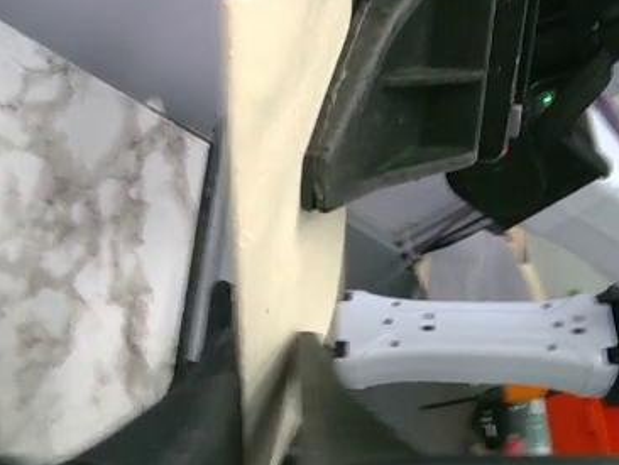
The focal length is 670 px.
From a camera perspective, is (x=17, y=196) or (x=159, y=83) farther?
(x=159, y=83)

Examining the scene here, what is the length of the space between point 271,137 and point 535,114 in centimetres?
21.4

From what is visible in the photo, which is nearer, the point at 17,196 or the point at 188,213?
the point at 17,196

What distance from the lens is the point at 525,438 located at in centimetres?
81.4

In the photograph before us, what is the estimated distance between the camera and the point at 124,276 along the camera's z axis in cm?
57.3

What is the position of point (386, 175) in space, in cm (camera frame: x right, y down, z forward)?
(1.9, -1.4, 16.2)

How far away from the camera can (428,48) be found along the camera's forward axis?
0.580 ft

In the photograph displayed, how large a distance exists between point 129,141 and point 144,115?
0.043 m

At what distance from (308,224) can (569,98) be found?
0.193m

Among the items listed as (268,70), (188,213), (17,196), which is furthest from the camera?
(188,213)

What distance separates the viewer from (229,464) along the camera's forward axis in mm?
106

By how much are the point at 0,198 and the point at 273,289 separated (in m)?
0.469

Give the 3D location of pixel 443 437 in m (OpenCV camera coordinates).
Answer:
(0.157, 0.239, 0.766)

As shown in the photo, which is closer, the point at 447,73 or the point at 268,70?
the point at 268,70

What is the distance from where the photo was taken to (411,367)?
1.600 feet

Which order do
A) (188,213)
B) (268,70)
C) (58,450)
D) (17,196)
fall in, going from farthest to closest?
(188,213) > (17,196) > (58,450) > (268,70)

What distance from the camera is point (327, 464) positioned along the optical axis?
74 mm

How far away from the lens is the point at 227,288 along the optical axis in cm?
64.1

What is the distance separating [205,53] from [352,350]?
351 mm

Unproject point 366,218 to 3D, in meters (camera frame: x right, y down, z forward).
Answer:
(0.072, -0.017, 0.847)

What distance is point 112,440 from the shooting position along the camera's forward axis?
85 mm

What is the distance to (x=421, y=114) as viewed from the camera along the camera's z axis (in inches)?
7.21

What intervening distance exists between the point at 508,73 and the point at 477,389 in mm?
709
